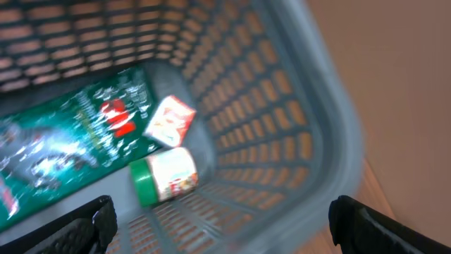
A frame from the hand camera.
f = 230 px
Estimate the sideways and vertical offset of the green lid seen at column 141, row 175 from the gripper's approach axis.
0.112 meters to the left, 0.118 meters down.
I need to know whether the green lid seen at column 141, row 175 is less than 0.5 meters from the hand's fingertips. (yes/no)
Yes.
